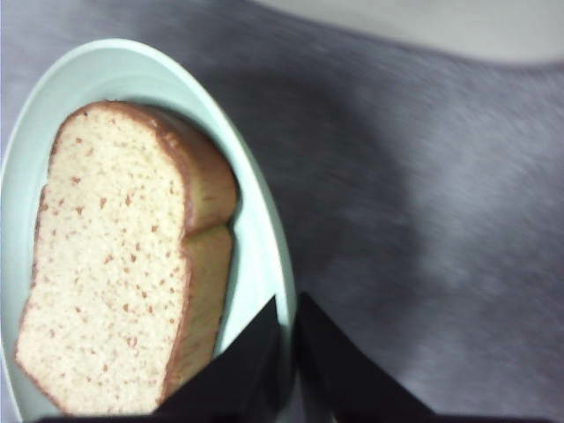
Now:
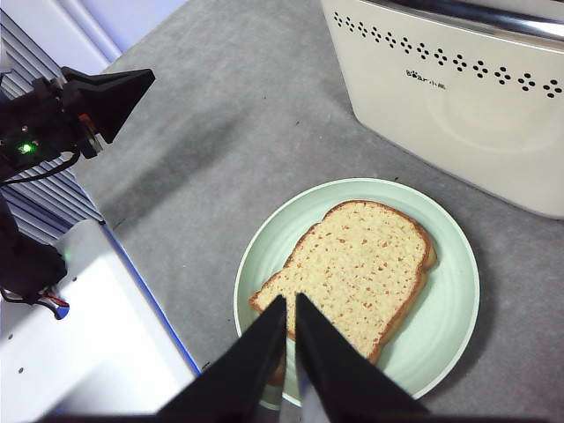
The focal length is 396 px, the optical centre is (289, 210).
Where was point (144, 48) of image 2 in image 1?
out of view
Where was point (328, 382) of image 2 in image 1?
on the gripper
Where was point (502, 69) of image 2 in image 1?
out of view
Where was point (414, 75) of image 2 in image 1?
out of view
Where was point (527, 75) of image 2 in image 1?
out of view
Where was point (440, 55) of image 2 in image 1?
out of view
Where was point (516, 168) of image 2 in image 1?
out of view
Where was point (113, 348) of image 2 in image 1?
out of view
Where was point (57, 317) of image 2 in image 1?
out of view
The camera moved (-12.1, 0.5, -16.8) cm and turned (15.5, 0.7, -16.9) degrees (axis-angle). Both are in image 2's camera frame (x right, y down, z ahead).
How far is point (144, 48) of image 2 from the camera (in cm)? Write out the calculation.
Same point in image 1: out of view, so can't triangulate
Depth ≈ 68.9 cm
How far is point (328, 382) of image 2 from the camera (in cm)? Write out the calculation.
Same point in image 1: it moves with the camera, so can't triangulate
Depth ≈ 7.4 cm
